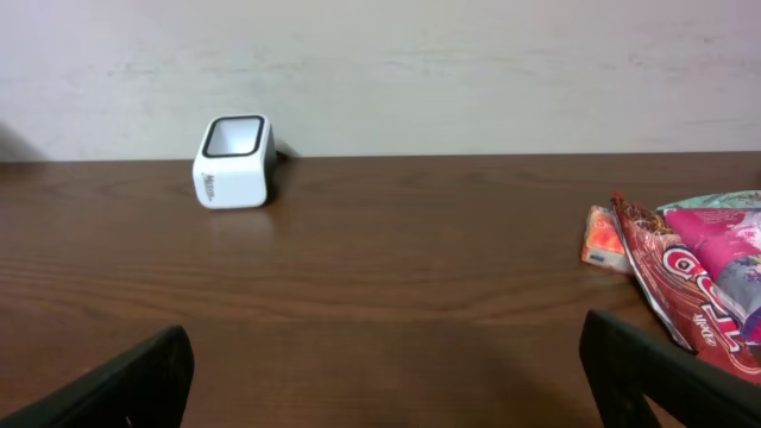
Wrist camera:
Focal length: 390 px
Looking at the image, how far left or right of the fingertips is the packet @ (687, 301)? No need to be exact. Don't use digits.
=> right: twenty-four centimetres
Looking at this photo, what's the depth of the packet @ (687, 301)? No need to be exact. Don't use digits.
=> twenty-nine centimetres
